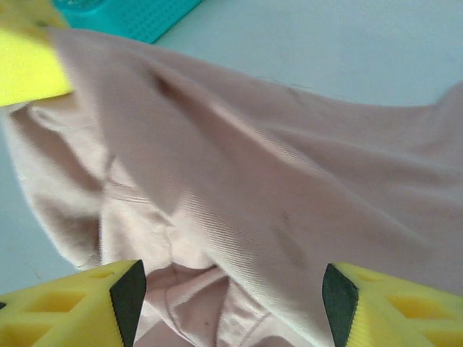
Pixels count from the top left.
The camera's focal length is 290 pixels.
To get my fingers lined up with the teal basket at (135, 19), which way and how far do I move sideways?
Roughly 14.6 centimeters to the left for the teal basket.
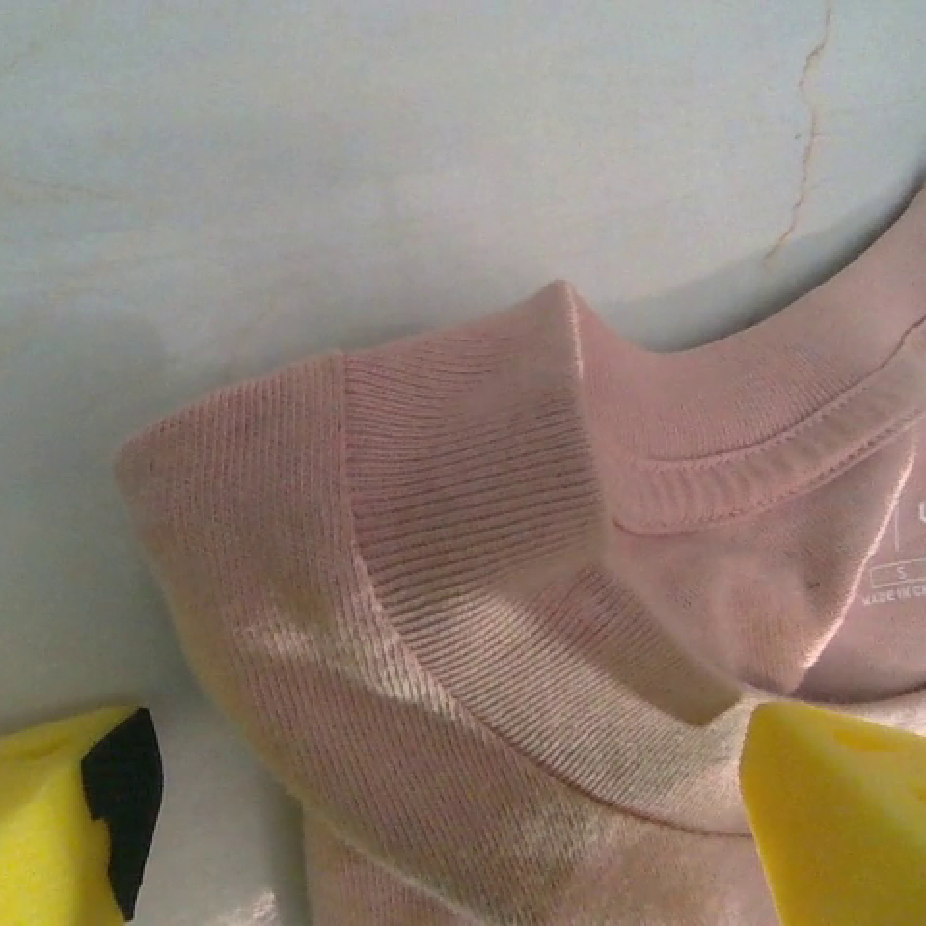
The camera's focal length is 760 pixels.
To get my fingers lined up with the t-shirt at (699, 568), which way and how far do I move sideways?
Roughly 3.4 centimeters to the right for the t-shirt.
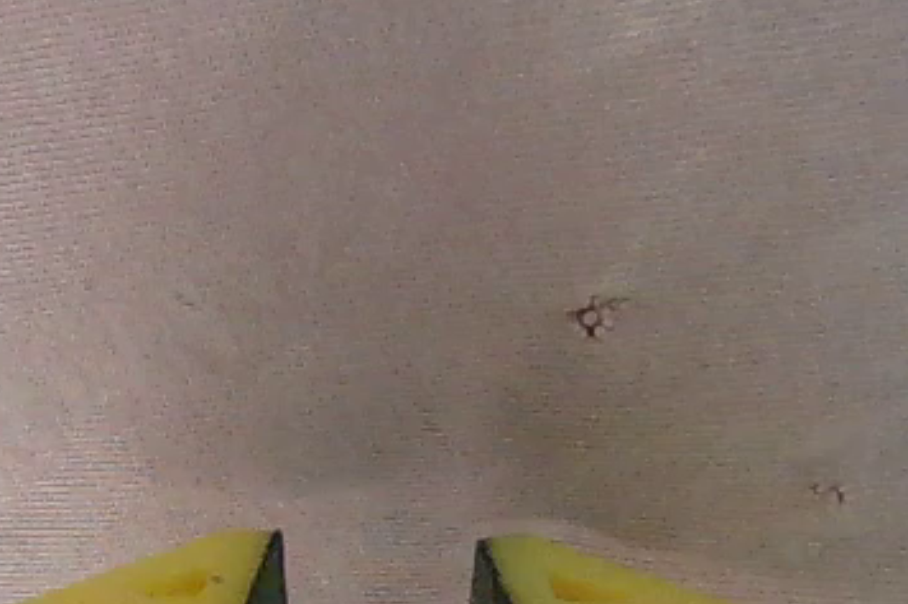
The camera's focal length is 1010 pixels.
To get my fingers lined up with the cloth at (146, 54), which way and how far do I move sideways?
Roughly 2.0 centimeters to the left for the cloth.
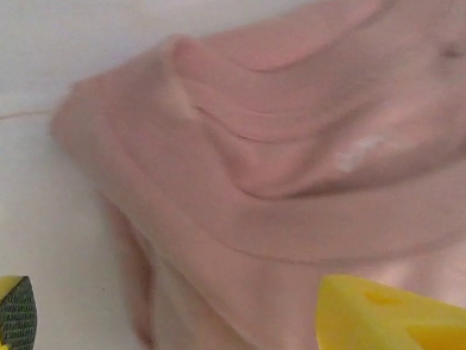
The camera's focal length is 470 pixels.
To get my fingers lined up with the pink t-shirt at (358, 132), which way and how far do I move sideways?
Roughly 6.2 centimeters to the right for the pink t-shirt.
